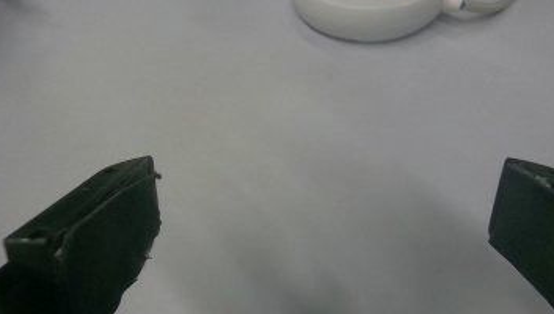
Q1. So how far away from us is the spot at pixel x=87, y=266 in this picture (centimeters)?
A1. 6

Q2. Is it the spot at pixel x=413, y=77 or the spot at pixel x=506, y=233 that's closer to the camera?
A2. spot at pixel x=506, y=233

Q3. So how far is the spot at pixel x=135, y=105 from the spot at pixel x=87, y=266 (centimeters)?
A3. 18

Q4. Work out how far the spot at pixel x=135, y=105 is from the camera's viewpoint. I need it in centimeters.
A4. 23

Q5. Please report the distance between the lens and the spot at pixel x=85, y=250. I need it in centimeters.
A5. 6

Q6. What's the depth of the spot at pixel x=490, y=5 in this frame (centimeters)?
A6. 23

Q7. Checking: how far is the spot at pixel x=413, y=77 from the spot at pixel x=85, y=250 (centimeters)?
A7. 21

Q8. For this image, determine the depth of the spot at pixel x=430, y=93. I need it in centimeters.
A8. 21

